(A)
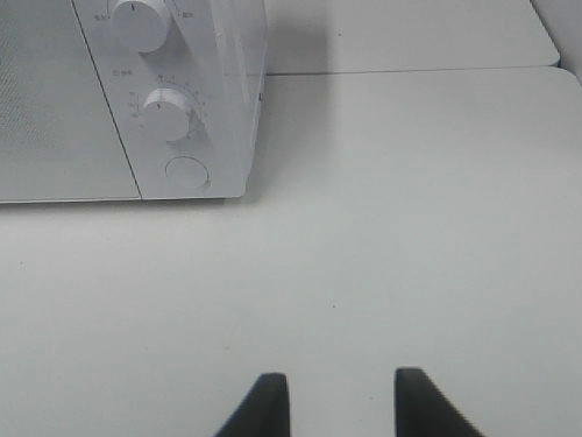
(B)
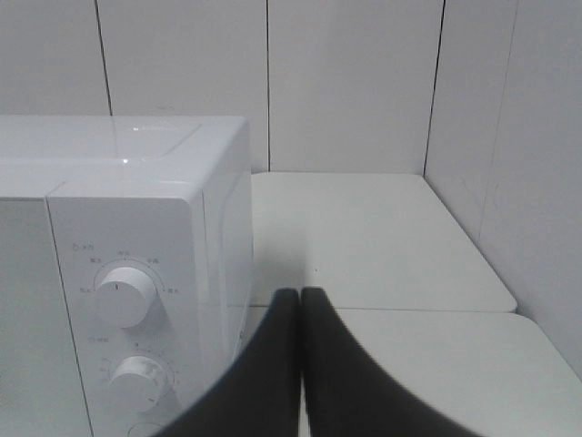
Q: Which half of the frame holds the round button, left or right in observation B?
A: left
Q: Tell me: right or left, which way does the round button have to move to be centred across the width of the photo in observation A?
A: right
